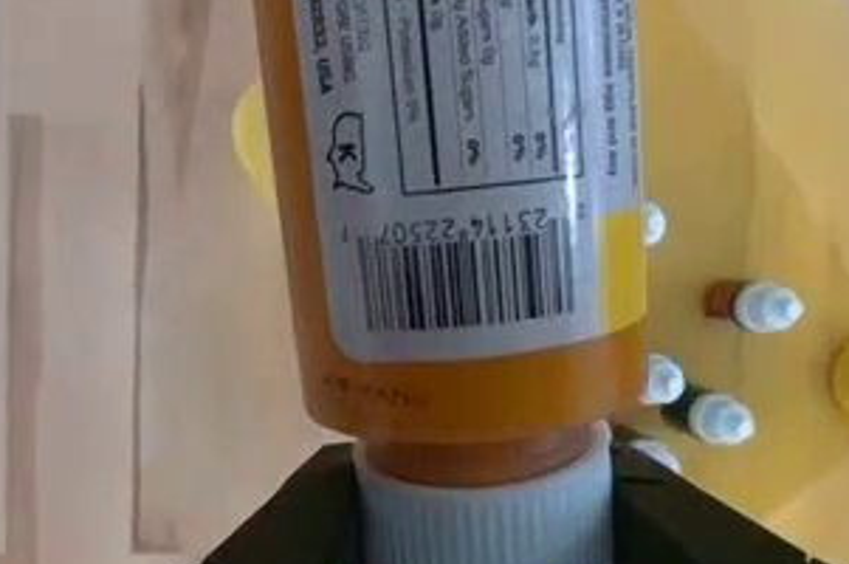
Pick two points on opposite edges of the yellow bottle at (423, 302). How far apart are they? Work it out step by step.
Actual size ≈ 3.1 cm
Edges: (293, 310), (640, 291)
Size in pixels = √((640 − 293)² + (310 − 291)²) = 348 px
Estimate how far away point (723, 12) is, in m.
0.350
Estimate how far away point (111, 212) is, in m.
0.323
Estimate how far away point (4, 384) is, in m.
0.322
